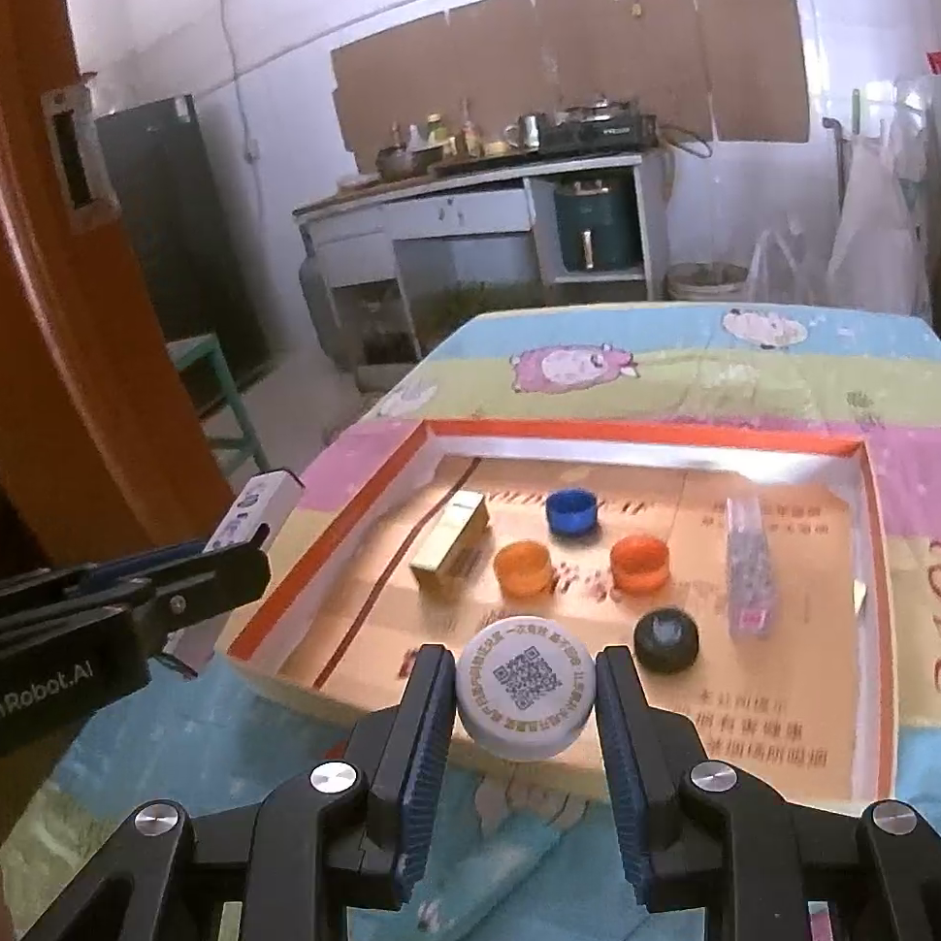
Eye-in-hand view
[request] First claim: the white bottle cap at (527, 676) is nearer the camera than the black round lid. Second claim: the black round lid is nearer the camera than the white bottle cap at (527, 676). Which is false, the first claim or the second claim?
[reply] the second claim
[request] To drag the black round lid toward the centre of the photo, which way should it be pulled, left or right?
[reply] left
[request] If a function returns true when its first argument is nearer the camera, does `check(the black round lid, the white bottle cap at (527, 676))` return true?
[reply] no
